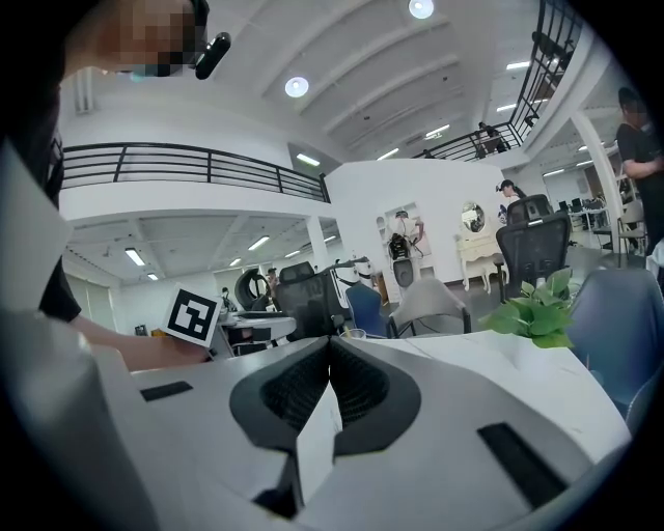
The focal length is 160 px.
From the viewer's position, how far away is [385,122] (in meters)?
4.549

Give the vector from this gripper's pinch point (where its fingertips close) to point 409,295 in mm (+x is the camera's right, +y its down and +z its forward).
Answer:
(569, 188, 966)

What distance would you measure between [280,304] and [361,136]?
6.779m

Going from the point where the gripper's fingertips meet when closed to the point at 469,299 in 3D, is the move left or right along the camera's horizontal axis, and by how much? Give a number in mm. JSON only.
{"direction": "right", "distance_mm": 2118}

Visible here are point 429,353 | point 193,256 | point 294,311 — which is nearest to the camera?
point 429,353

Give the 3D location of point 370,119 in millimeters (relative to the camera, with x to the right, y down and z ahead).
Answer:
(1370, -5137, 4400)

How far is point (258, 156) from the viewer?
2912mm

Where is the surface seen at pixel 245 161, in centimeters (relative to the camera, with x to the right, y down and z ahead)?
(-175.4, -203.2, 258.6)

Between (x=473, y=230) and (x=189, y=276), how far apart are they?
27.981ft

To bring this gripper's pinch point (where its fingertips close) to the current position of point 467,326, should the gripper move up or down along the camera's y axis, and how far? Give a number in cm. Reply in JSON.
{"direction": "down", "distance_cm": 32.1}

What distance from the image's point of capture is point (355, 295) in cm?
143.5

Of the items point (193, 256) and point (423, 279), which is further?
point (193, 256)

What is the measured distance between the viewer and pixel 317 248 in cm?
349.0

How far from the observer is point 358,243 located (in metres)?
3.686

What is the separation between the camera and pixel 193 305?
0.482 ft

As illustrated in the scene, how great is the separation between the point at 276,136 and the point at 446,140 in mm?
6505

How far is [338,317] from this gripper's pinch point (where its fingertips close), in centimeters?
112.4

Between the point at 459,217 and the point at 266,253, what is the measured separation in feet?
20.436

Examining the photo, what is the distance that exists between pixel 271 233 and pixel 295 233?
0.804 metres

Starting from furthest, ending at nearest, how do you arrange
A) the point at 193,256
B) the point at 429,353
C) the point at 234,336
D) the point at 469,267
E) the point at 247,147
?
the point at 193,256, the point at 247,147, the point at 469,267, the point at 429,353, the point at 234,336

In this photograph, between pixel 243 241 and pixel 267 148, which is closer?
pixel 267 148

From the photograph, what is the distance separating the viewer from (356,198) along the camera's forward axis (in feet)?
11.768

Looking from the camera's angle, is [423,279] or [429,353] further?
[423,279]

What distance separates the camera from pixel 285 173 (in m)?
3.405

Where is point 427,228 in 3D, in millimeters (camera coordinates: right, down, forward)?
(1832, -650, 2717)

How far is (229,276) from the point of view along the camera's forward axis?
233.66 inches

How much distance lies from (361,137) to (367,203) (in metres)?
4.078
